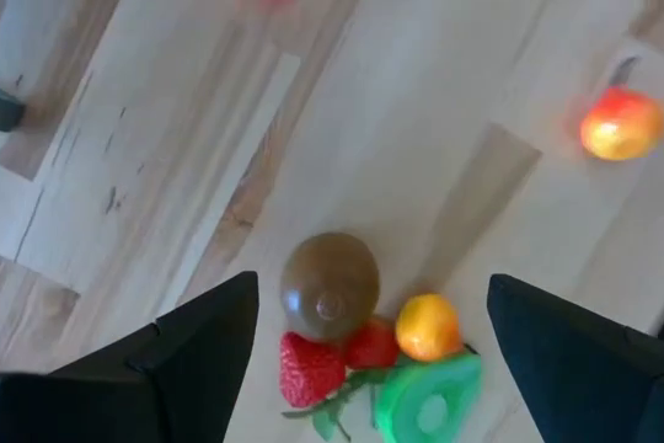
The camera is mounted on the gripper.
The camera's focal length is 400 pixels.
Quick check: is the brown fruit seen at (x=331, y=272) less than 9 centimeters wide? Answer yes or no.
Yes.

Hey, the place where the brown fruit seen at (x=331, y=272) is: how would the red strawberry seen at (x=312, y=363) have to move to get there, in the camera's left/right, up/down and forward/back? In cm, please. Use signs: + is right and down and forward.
[+0.8, -4.2, -0.6]

